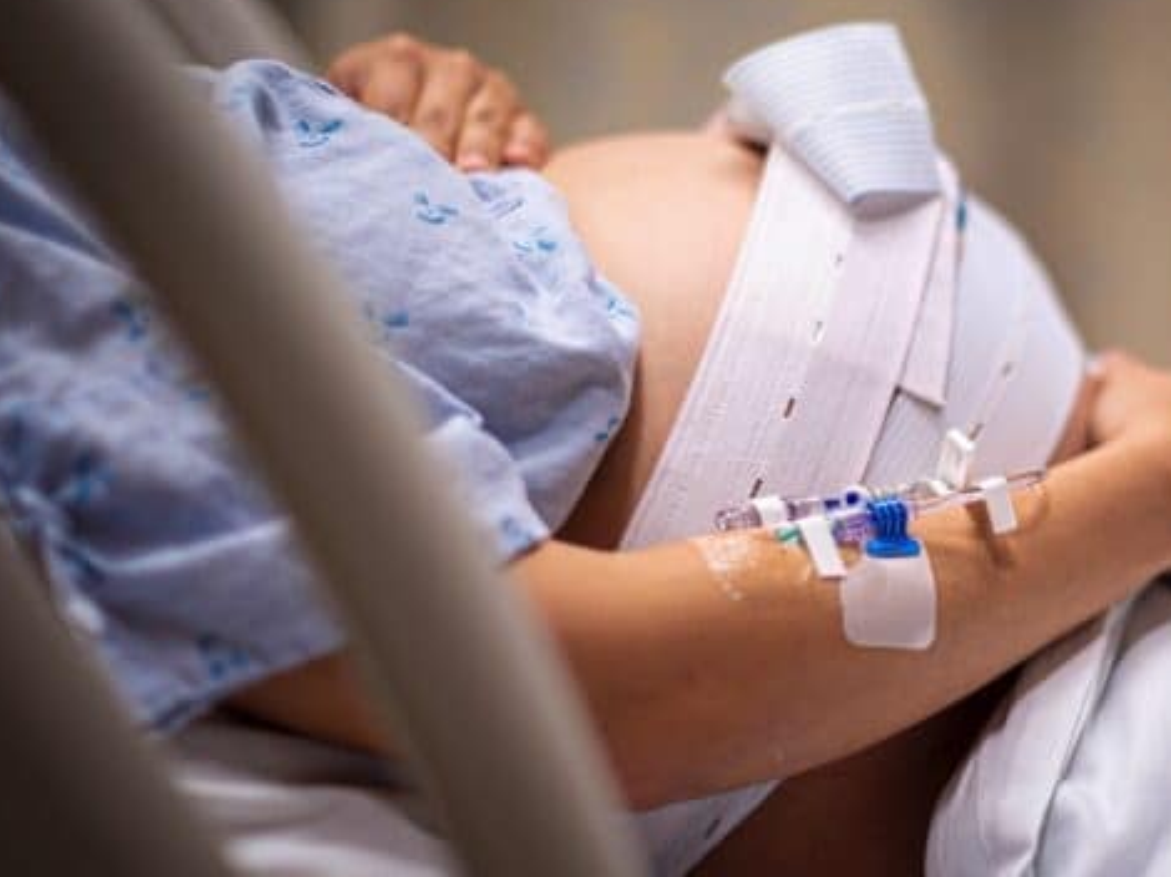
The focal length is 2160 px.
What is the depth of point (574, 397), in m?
0.824
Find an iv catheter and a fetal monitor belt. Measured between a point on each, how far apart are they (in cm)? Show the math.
Iv catheter: pixel (860, 502), depth ≈ 82.0 cm
Fetal monitor belt: pixel (808, 350), depth ≈ 88.3 cm
Offset across the image ≈ 6.1 cm
Depth offset = 88.3 - 82.0 = 6.3 cm
Straight-line distance = √(offset across the image² + depth offset²) = √(6.1² + 6.3²) = 8.8 cm
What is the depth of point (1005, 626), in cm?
83.9
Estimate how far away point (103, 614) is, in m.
0.717
